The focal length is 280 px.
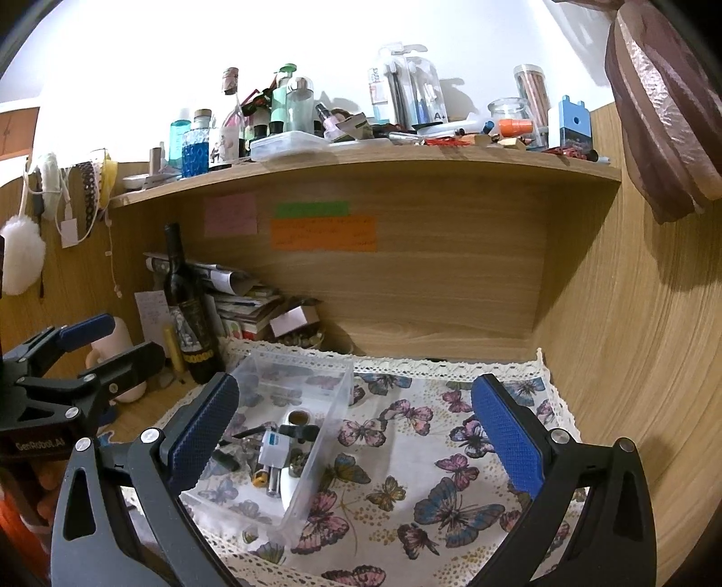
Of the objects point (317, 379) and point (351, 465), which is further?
point (317, 379)

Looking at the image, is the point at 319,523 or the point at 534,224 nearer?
the point at 319,523

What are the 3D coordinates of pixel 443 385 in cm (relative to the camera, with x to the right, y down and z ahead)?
(14.7, 14.2, 42.6)

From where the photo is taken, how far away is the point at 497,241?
438 millimetres

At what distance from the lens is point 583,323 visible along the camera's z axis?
0.921ft

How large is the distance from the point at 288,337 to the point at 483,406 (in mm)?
446

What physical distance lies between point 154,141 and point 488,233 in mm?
851

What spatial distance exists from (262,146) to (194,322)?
12.53 inches

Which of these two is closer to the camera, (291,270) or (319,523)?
(319,523)

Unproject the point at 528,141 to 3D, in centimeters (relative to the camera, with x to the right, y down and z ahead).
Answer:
(18.4, -16.6, 21.6)

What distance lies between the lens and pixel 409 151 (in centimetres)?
23.3

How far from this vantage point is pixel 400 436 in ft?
1.115

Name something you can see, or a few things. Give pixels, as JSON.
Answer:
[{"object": "wooden wall", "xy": [654, 361]}]

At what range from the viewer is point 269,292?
53.9 cm

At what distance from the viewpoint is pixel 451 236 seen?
0.457m

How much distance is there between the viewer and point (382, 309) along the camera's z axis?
53.3 cm

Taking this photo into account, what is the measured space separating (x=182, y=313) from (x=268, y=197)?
10.77 inches

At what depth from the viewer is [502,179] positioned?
15.31 inches
